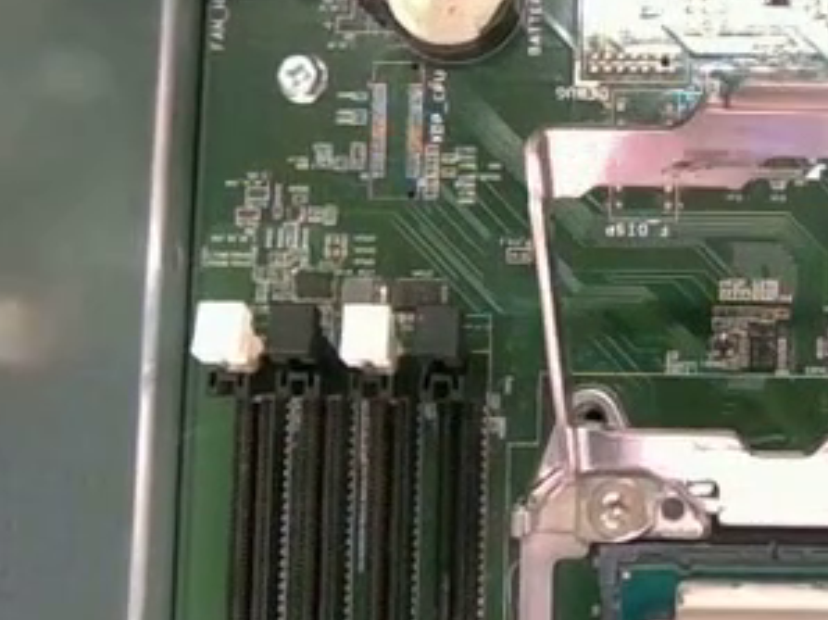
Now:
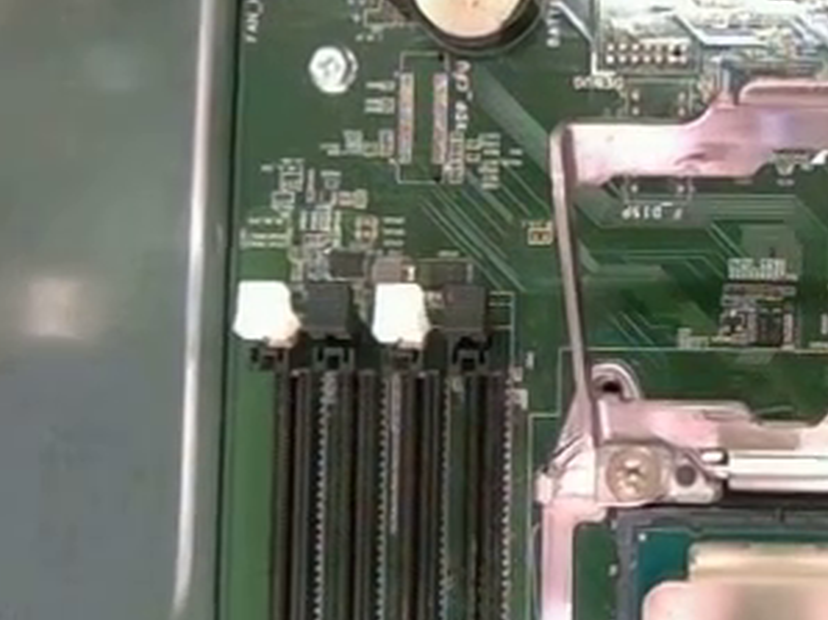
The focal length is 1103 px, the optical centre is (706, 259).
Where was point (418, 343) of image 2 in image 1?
[388, 367]
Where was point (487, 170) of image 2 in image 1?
[464, 185]
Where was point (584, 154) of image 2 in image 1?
[563, 161]
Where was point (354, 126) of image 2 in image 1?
[324, 139]
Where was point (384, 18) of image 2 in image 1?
[357, 25]
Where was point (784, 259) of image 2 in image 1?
[778, 280]
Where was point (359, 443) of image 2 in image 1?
[326, 474]
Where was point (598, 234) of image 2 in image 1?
[581, 253]
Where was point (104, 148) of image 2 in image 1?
[51, 158]
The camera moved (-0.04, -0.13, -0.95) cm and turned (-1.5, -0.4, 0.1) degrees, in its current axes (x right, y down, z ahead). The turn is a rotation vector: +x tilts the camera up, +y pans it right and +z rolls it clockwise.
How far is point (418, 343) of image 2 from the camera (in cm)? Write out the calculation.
Match in image 1: (388, 367)
Lens distortion: small
With the camera's turn undone = (388, 367) rotated by (1.5, 0.4, -0.1) degrees = (397, 338)
Disparity in x = 397 - 418 = -21 px
Pixels from centre = 397 - 706 = -309 px
Depth = (focal length * move right - pixels from centre * move ahead) / disparity = (1103 * (-0.04) - (-309) * (-0.95)) / (-21) = (-44.12 - 293.55) / (-21) = -337.67 / (-21) = 16.1 cm
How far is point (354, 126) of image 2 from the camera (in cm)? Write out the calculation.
Match in image 1: (324, 139)
Lens distortion: small
With the camera's turn undone = (324, 139) rotated by (1.5, 0.4, -0.1) degrees = (331, 111)
Disparity in x = 331 - 354 = -23 px
Pixels from centre = 331 - 706 = -375 px
Depth = (focal length * move right - pixels from centre * move ahead) / disparity = (1103 * (-0.04) - (-375) * (-0.95)) / (-23) = (-44.12 - 356.25) / (-23) = -400.37 / (-23) = 17.4 cm
